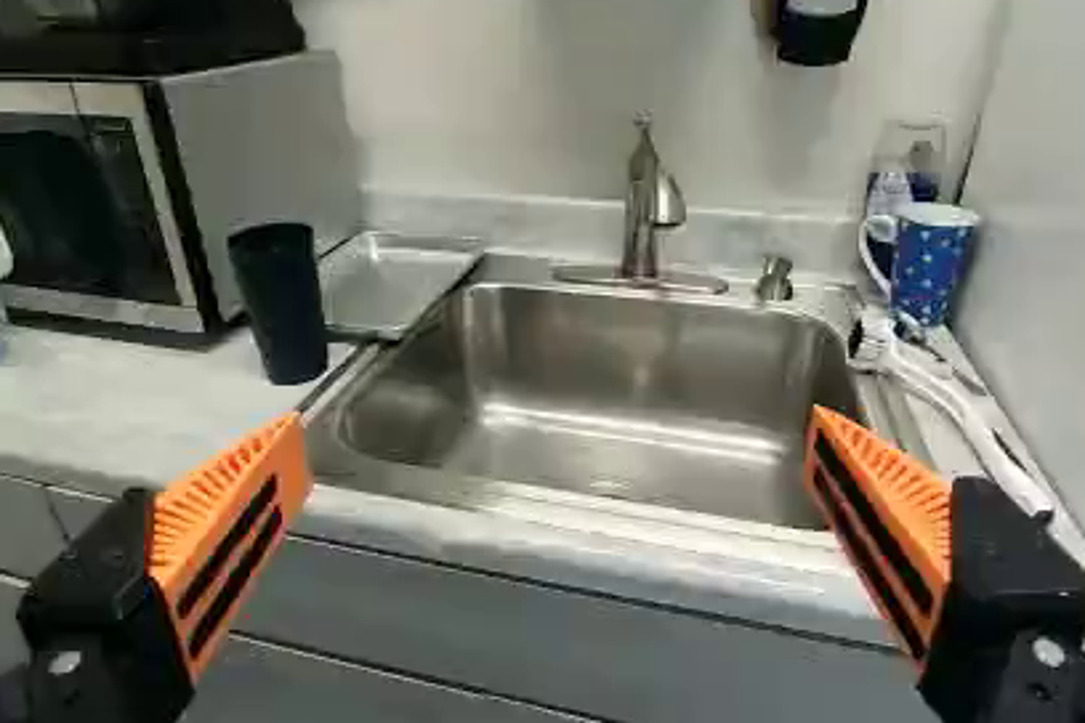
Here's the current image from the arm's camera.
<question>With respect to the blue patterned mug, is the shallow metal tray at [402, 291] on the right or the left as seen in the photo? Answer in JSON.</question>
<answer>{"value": "left"}</answer>
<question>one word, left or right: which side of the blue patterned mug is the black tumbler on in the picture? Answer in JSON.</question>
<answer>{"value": "left"}</answer>
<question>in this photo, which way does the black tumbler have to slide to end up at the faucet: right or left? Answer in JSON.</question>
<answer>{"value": "right"}</answer>
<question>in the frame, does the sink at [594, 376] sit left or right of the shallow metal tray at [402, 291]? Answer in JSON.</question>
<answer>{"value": "right"}</answer>
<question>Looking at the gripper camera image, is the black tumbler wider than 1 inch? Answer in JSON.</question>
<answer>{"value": true}</answer>
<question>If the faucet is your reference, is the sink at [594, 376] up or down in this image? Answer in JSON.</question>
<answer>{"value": "down"}</answer>
